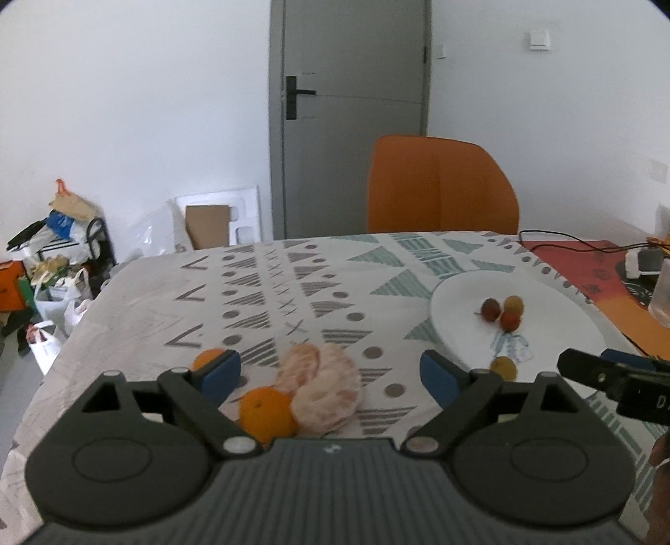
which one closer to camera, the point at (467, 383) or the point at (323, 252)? The point at (467, 383) is nearer the lens.
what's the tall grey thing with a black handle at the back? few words a closed door
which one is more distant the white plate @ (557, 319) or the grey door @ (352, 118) The grey door is the farther one.
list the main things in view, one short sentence There's a table with a patterned cloth, oranges, a peeled citrus fruit, a white plate with small round fruits, an orange chair, a grey door, bags piled on the left, and black gripper parts.
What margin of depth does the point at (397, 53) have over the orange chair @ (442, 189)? My estimate is 0.551 meters.
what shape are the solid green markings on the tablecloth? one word triangles
